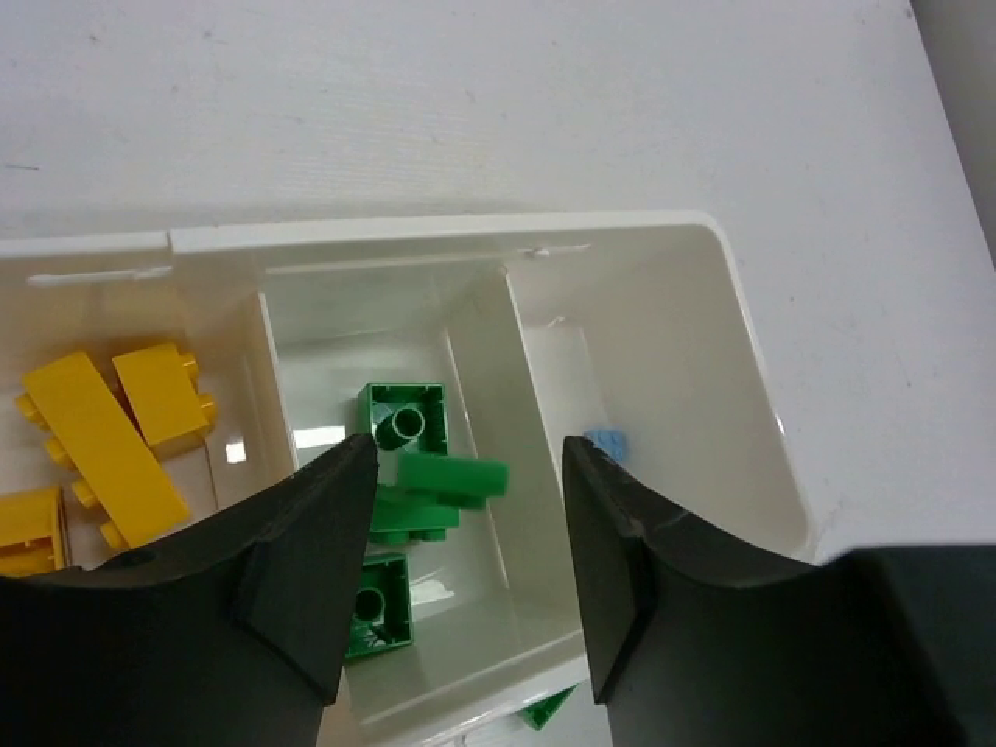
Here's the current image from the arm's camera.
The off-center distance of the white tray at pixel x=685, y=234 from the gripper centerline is 8.0 centimetres right.
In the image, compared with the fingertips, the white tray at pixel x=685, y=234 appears higher.
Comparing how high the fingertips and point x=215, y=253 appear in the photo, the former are lower.
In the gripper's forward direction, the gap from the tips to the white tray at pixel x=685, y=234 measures 11.6 centimetres.
